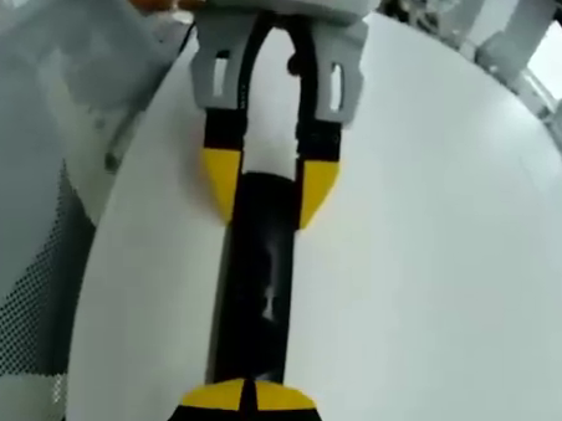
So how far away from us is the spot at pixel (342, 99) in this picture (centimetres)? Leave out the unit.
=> 14.0
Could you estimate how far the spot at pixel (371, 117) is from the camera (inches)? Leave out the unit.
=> 10.3
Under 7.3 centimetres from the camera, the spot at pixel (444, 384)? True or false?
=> false
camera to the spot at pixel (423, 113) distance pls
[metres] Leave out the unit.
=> 0.294
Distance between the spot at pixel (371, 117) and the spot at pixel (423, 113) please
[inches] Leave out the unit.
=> 4.0
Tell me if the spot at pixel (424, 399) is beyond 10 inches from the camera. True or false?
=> false
